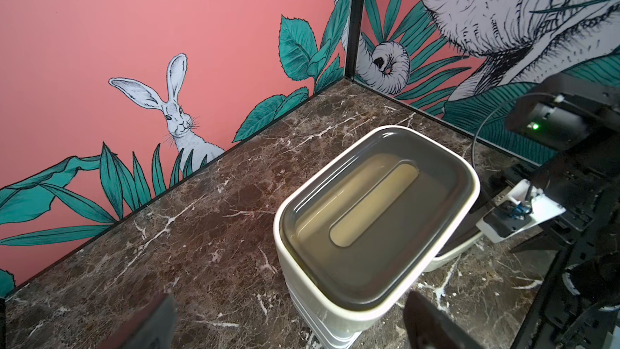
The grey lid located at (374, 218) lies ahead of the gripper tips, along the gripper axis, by 11.0 centimetres.
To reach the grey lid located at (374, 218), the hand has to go right.
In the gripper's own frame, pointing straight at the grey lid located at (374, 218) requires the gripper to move down.
